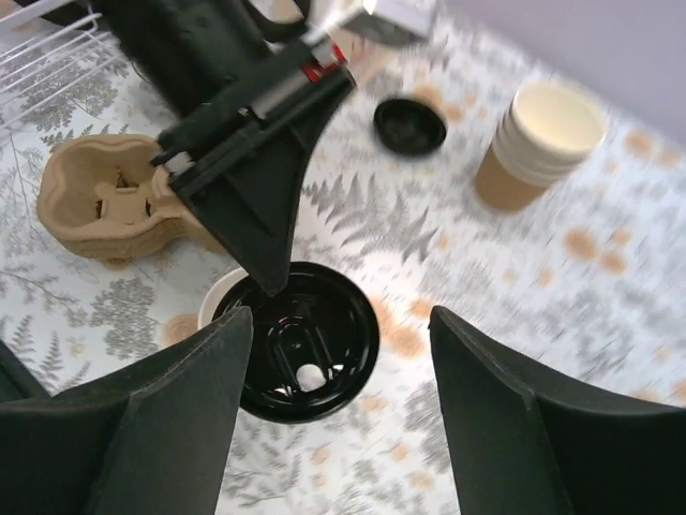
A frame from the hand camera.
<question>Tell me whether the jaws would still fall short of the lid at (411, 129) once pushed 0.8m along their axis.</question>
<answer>no</answer>
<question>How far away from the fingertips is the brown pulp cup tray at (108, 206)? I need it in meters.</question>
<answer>0.333m</answer>
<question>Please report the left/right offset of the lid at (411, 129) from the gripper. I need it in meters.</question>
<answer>0.082m right</answer>
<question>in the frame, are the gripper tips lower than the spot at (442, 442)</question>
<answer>no</answer>
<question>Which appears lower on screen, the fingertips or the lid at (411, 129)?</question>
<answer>the fingertips</answer>
